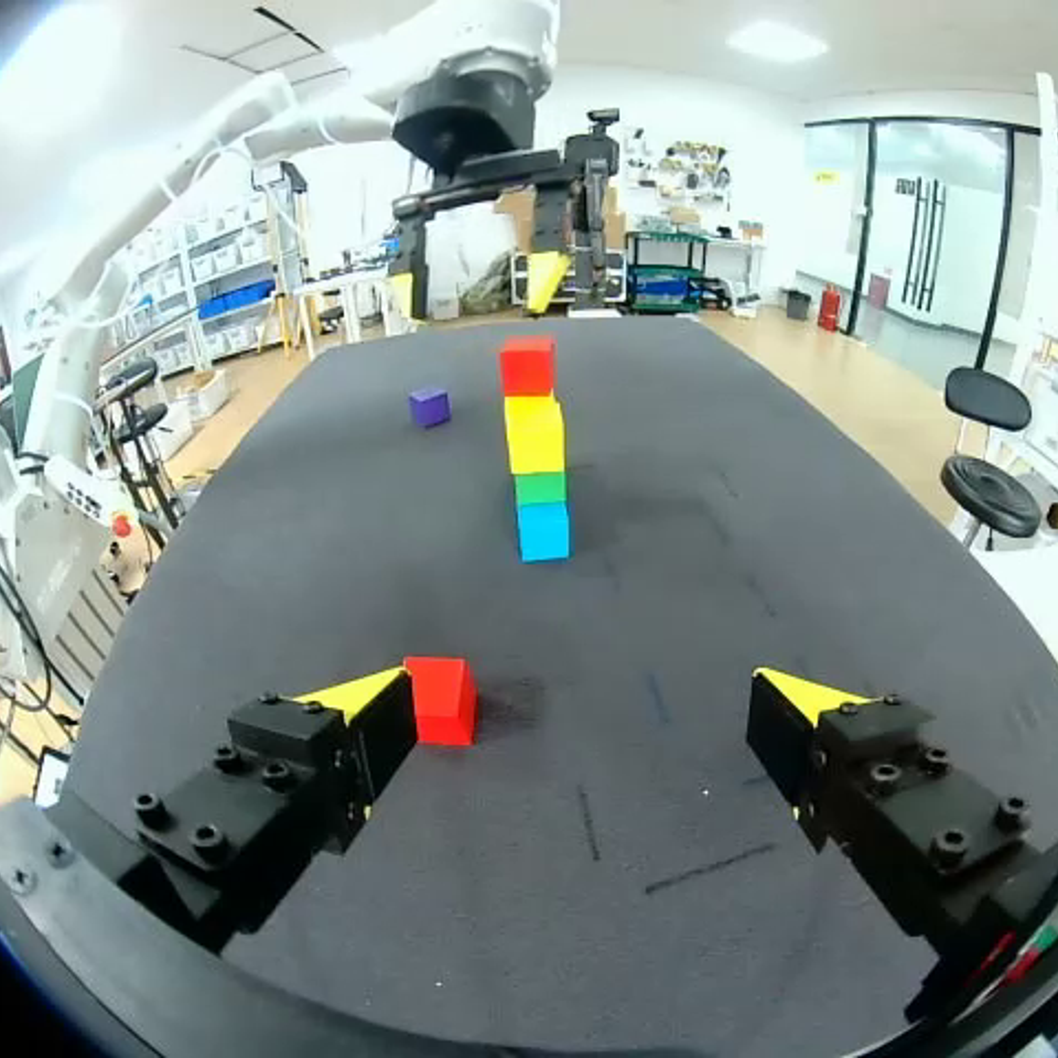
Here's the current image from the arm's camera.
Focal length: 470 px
how wide would u say the yellow cube @ x=532, y=417 is
Roughly 3.0 centimeters.
Let me know the depth of the red cube @ x=444, y=693.
Roughly 18.0 centimeters.
hey which is further back, the purple cube @ x=430, y=406 or the yellow cube @ x=532, y=417
The purple cube.
